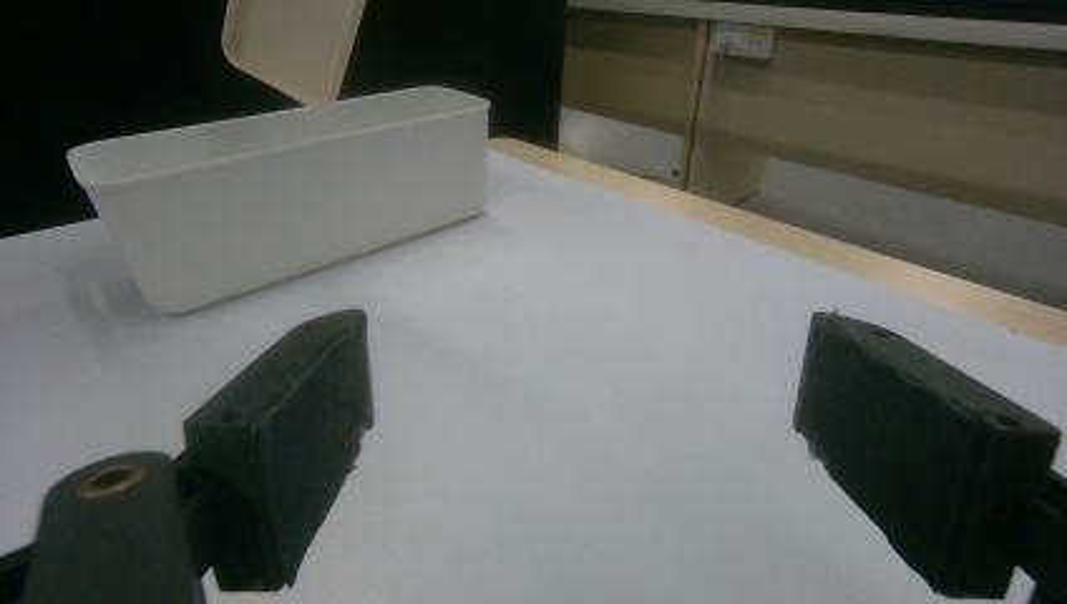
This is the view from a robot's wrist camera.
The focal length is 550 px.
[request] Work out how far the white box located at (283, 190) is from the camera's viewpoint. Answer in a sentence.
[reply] Measured from the camera, the white box located at (283, 190) is 35.4 cm away.
